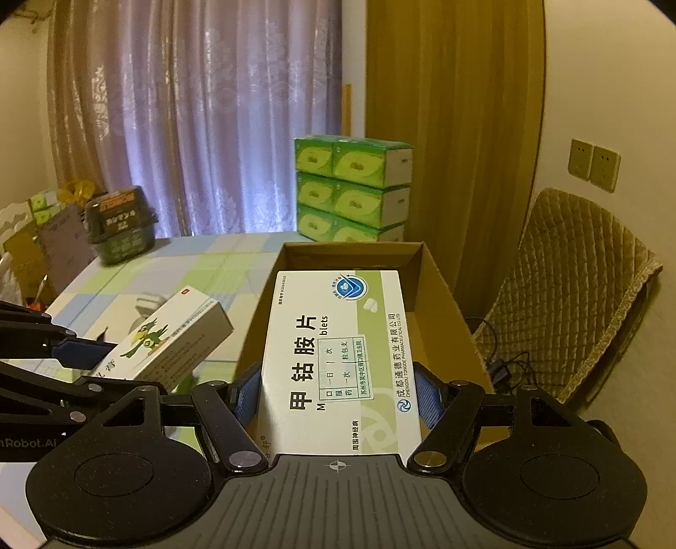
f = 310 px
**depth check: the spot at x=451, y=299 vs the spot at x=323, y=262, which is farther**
the spot at x=323, y=262

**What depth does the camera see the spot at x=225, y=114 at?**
roughly 130.4 cm

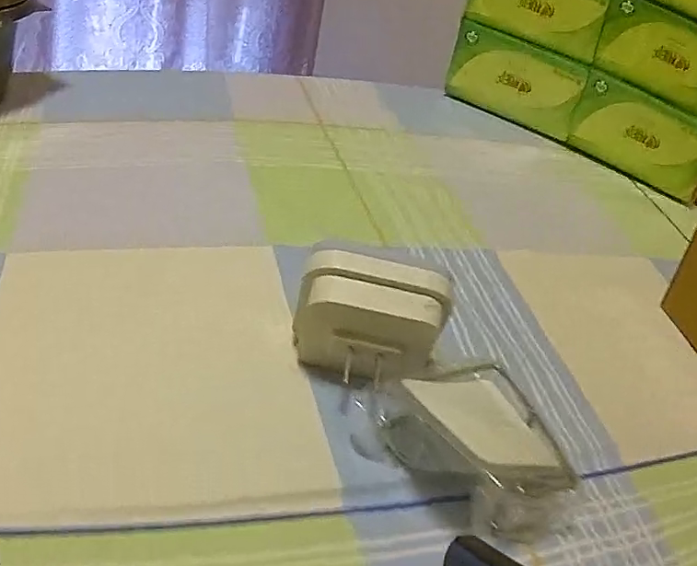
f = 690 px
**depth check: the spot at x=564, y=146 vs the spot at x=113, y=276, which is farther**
the spot at x=564, y=146

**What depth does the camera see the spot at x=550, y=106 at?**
roughly 61.9 cm

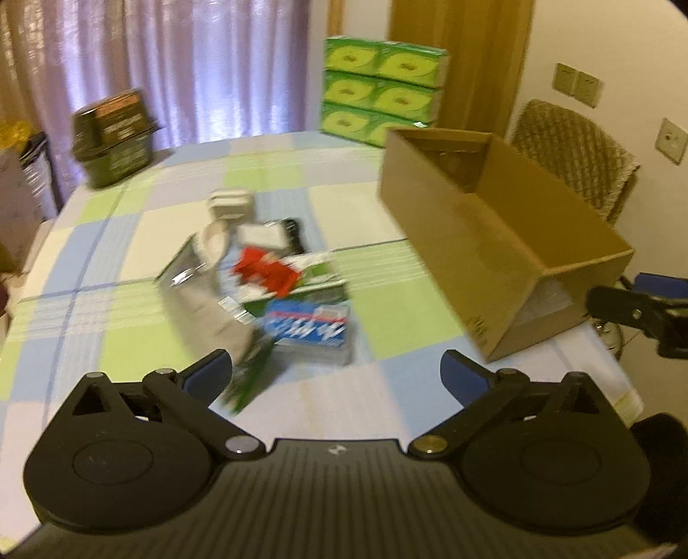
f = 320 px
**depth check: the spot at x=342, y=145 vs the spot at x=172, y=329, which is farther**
the spot at x=342, y=145

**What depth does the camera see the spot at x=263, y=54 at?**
roughly 118.1 cm

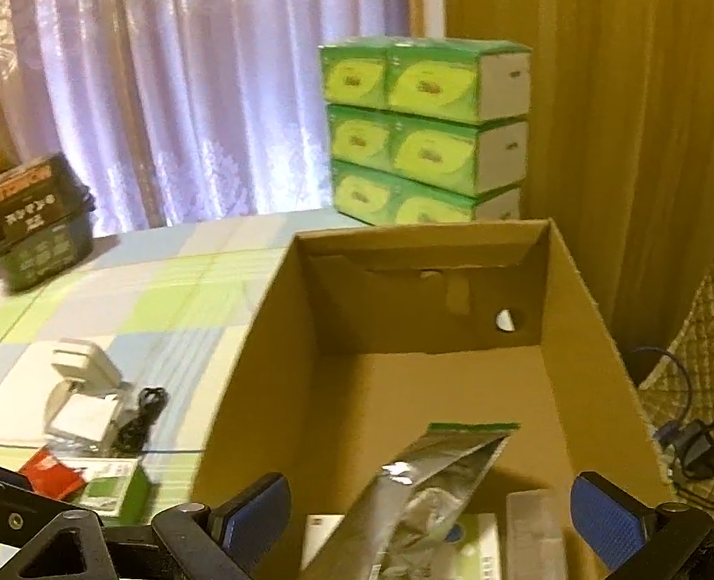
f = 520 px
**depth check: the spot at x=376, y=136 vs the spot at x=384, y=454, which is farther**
the spot at x=376, y=136

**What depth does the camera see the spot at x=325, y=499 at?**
roughly 35.4 cm

